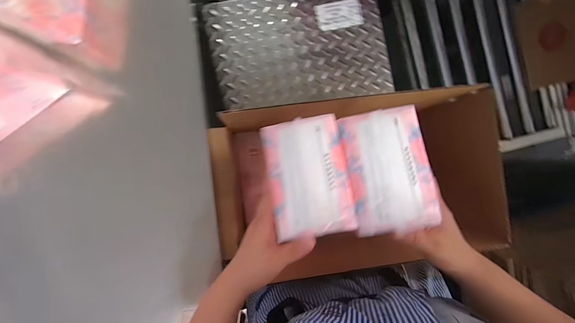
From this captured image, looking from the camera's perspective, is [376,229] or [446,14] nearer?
[376,229]

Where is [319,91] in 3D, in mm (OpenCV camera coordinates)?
(92, -202, 835)

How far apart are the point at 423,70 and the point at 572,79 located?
43.1 centimetres

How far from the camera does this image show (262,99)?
2.736 feet

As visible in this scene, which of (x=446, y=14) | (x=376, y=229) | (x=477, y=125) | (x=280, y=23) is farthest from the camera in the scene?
(x=446, y=14)

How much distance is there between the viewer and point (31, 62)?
0.418 m

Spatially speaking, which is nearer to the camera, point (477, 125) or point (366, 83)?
point (477, 125)

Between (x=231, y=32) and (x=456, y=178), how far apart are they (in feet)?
2.172

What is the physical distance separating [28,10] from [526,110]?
121.5cm

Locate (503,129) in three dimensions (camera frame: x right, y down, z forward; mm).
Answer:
(668, -99, 901)

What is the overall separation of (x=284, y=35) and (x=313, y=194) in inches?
25.09

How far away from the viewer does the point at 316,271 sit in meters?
0.704

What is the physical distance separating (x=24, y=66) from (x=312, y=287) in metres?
0.520

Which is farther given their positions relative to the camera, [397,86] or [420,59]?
[397,86]

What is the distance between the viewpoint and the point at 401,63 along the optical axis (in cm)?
91.9

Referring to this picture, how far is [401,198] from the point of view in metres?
0.298

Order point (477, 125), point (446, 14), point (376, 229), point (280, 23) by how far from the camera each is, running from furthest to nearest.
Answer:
point (446, 14) → point (280, 23) → point (477, 125) → point (376, 229)

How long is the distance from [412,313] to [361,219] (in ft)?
0.345

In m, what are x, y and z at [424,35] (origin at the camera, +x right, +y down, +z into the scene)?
(0.420, -0.388, 0.893)

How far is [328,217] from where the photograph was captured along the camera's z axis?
0.302 metres

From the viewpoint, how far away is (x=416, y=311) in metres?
0.298

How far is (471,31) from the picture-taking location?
2.917ft

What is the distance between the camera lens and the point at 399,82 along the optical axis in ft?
3.123
